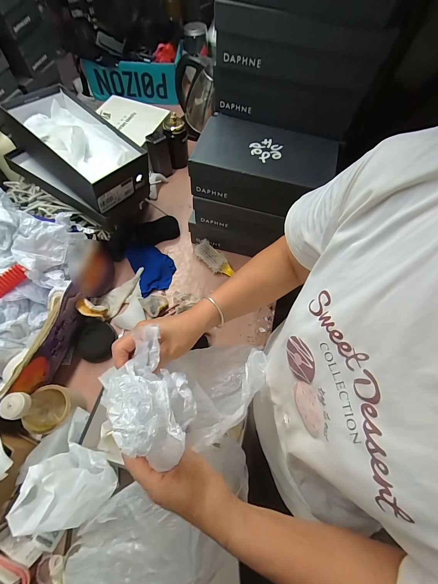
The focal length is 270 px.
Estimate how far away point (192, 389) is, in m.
0.296
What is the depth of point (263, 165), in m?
0.552
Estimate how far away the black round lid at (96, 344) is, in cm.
64.0
